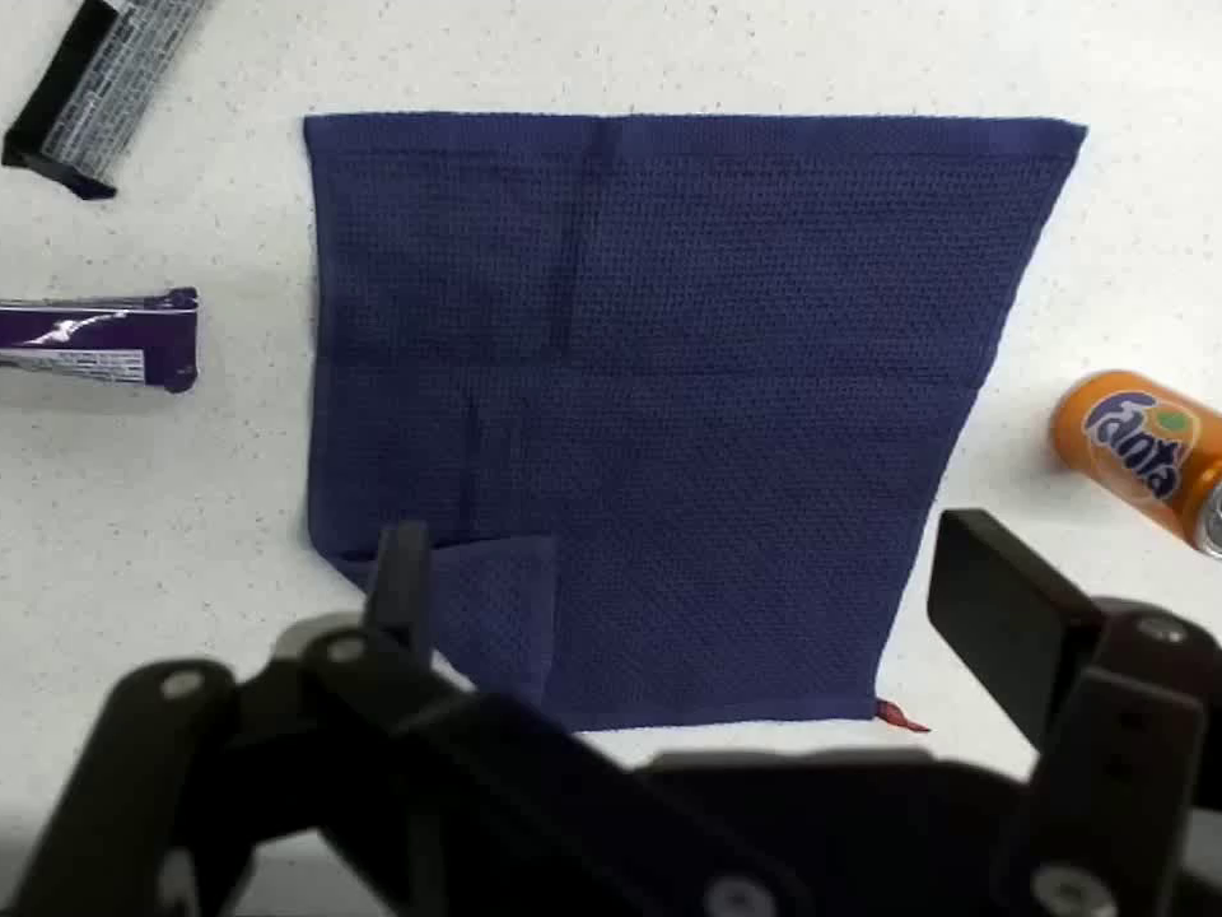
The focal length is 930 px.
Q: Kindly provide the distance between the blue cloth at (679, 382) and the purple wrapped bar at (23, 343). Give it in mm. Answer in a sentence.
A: The direct distance between the blue cloth at (679, 382) and the purple wrapped bar at (23, 343) works out to 299 mm.
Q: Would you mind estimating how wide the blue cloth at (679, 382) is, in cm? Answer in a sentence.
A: The width of the blue cloth at (679, 382) is 33.5 cm.
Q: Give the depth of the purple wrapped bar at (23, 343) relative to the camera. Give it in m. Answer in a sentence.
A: The z-distance from the camera to the purple wrapped bar at (23, 343) is 0.398 m.
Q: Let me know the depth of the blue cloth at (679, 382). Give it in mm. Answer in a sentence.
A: From the viewpoint of this photo, the blue cloth at (679, 382) is 460 mm away.
